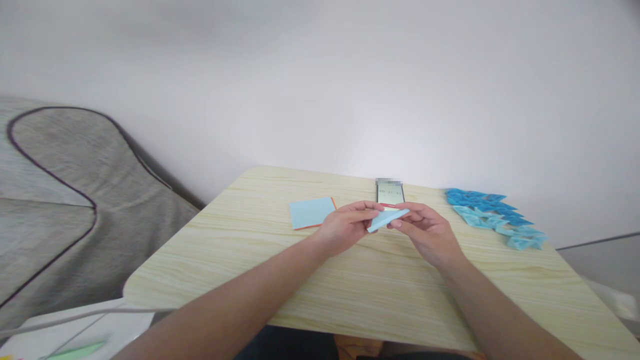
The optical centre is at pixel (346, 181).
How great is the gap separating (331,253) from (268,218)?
178mm

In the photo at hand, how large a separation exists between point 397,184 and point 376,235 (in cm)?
20.6

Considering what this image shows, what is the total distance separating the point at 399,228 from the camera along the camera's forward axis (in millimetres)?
250

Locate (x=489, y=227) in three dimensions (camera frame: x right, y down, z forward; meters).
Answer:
(0.352, 0.150, 0.389)

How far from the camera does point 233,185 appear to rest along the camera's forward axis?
0.397 m

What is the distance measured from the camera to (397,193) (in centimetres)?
43.8

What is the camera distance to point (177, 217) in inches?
24.18

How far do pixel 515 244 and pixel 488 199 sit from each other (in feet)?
0.518

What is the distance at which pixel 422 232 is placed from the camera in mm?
239

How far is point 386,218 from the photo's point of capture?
265 mm

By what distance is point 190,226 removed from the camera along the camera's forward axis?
0.307 m

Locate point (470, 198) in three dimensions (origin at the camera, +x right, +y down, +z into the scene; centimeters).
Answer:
(35.2, 6.6, 45.1)

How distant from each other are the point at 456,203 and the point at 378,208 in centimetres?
28.3

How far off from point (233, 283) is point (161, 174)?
0.650 m

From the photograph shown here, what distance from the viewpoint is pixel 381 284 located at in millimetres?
268

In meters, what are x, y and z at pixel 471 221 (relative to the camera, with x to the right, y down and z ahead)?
(0.312, 0.134, 0.395)

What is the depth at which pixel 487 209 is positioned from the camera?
16.89 inches

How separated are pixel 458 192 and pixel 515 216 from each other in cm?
14.9
